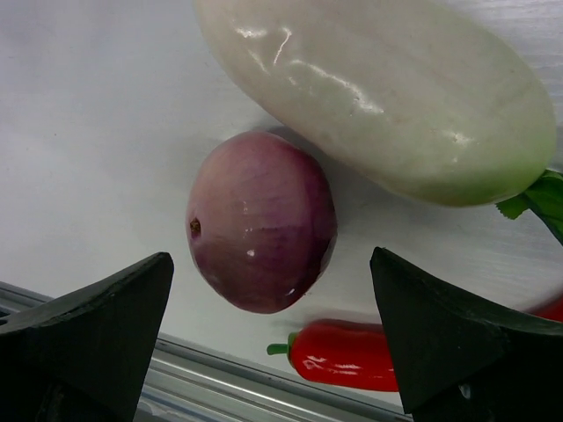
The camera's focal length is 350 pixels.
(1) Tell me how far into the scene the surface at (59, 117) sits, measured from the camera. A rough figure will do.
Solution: Roughly 22 centimetres.
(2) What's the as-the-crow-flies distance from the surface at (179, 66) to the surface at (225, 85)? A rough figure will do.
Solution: Roughly 3 centimetres.
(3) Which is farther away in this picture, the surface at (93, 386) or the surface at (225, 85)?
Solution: The surface at (225, 85).
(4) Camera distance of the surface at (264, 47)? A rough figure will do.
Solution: Roughly 11 centimetres.
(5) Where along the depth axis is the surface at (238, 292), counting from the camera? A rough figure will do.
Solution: Roughly 13 centimetres.
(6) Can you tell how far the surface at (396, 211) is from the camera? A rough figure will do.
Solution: Roughly 16 centimetres.
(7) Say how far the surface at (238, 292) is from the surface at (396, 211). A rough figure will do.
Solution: Roughly 8 centimetres.
